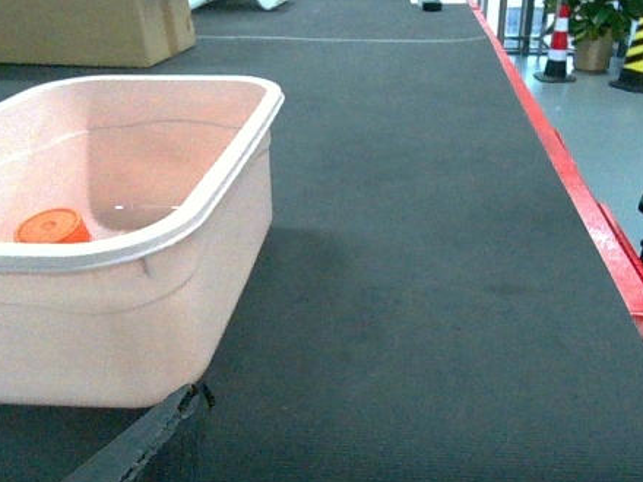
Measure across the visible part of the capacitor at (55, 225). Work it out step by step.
Physical span: about 4.8 cm
Edges: (19, 225), (85, 225)
Span in the image = 85 - 19 = 66 px
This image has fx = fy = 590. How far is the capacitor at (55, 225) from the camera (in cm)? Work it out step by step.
Distance from the camera = focal length * physical span / span in the image = 590 * 4.8 / 66 = 42.9 cm
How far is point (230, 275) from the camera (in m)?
0.43
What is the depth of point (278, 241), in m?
0.59
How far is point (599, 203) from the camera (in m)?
0.67
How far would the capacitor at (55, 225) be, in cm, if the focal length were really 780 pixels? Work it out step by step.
Distance from the camera = focal length * physical span / span in the image = 780 * 4.8 / 66 = 56.7 cm
